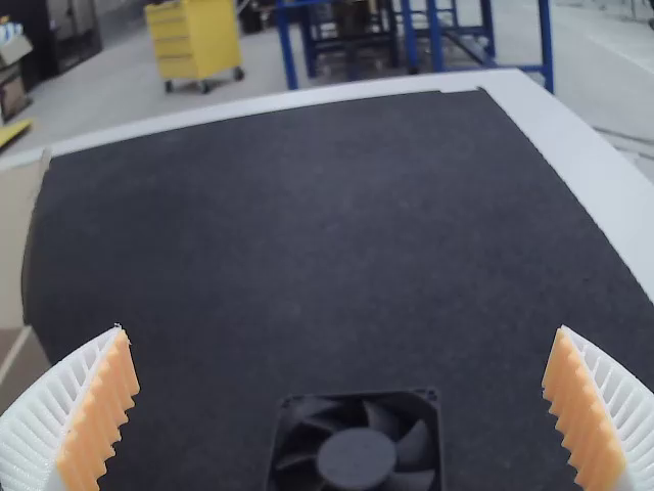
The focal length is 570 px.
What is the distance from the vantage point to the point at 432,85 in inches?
39.58

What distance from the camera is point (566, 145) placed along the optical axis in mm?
691

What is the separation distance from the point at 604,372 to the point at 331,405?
0.240m

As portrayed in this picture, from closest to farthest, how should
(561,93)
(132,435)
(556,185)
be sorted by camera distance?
(132,435), (556,185), (561,93)

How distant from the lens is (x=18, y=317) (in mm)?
320

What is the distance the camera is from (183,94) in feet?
13.837

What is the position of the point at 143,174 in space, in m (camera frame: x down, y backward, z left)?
(-0.128, -0.813, 0.293)

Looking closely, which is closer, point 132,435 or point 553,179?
point 132,435

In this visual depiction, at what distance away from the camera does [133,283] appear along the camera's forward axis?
1.749ft

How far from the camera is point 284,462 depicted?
0.974 ft

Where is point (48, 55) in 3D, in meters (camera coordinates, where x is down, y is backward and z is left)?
(-2.547, -5.768, 3.610)

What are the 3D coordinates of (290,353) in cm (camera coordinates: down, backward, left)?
(7.1, -41.5, 3.3)

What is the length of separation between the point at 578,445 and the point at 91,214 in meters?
0.733

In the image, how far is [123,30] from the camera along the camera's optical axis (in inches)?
261.25

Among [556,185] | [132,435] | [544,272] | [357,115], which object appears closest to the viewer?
[132,435]

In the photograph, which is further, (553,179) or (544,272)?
(553,179)

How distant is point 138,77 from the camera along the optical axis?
16.747ft

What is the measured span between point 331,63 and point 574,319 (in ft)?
13.093

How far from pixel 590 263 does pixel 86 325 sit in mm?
465

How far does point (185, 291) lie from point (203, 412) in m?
0.167

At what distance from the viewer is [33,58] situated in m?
5.670

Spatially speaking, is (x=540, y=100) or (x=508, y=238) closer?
(x=508, y=238)

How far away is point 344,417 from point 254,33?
604.9 cm
